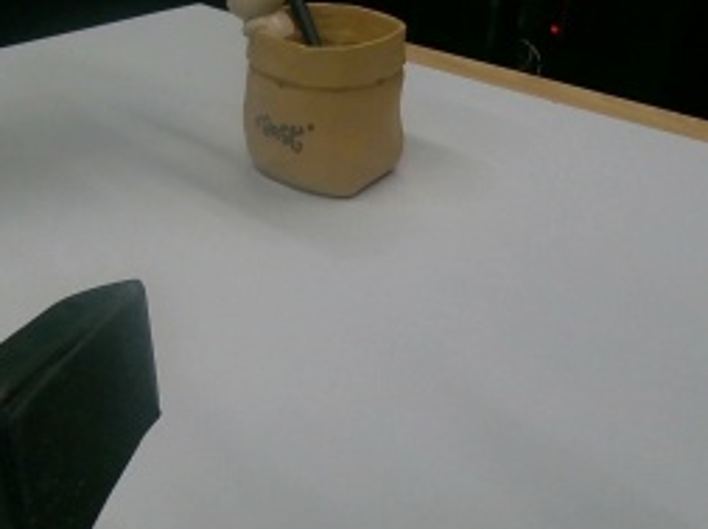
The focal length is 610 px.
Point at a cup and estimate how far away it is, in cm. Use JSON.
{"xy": [326, 118], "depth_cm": 28.6}
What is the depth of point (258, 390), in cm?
20.9
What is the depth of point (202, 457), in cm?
18.7
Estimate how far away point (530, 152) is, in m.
0.362
